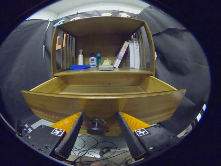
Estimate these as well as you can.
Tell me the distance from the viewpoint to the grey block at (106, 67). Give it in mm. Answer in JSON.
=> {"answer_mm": 347}
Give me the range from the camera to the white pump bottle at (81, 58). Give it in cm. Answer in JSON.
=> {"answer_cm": 58.3}
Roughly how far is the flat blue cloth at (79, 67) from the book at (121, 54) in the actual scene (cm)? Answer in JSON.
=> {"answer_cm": 32.4}
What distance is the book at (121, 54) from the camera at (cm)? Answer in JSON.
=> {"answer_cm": 48.3}
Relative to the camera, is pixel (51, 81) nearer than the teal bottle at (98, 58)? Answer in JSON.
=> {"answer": true}
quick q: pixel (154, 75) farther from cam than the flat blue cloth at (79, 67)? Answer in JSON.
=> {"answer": false}
